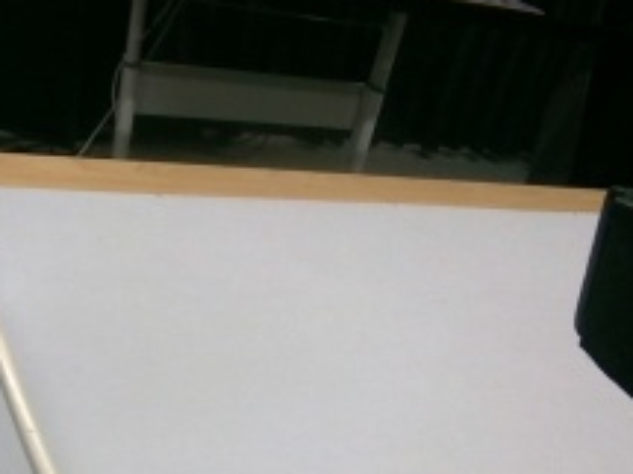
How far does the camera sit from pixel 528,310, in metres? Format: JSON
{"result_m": 0.46}

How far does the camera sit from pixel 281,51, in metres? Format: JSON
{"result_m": 2.21}

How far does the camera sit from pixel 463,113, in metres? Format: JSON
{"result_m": 2.79}

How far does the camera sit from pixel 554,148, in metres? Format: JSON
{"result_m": 1.82}

